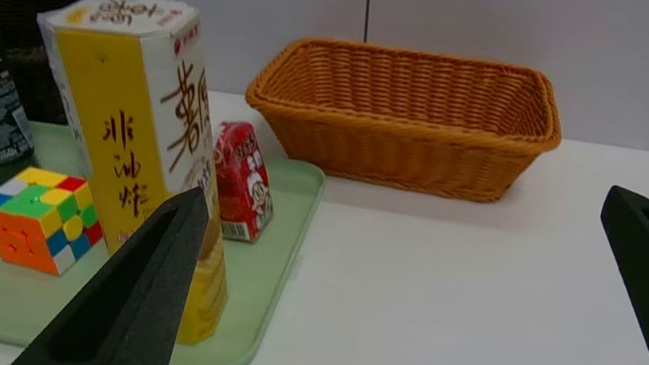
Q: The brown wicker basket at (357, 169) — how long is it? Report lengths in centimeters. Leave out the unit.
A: 27.7
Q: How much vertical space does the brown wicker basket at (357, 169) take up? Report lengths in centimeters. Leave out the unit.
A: 9.4
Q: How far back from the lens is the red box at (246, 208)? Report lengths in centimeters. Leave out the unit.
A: 41.6
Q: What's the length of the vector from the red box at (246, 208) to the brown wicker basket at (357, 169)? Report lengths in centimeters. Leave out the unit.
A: 14.6
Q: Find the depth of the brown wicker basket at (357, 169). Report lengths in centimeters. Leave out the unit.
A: 52.3
